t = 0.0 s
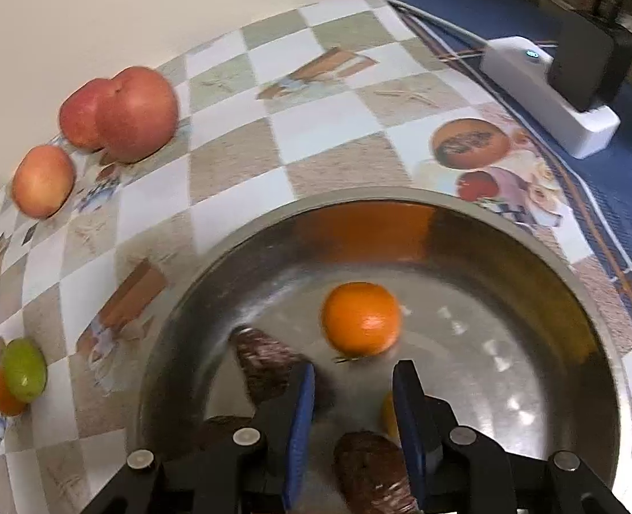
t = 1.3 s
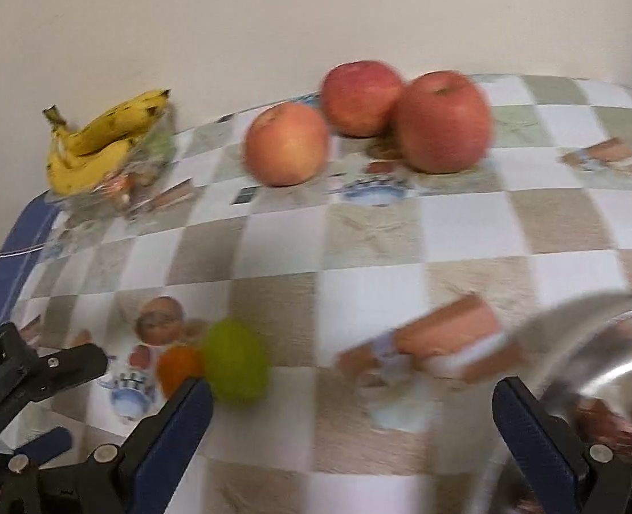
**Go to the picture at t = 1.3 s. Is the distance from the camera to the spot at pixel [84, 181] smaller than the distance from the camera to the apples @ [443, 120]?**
nope

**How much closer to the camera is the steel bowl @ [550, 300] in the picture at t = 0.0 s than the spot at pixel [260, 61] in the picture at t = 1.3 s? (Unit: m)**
0.222 m

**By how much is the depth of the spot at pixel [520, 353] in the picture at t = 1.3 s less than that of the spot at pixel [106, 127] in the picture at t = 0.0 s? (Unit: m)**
0.070 m

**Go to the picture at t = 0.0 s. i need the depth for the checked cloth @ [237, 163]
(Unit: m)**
0.225 m

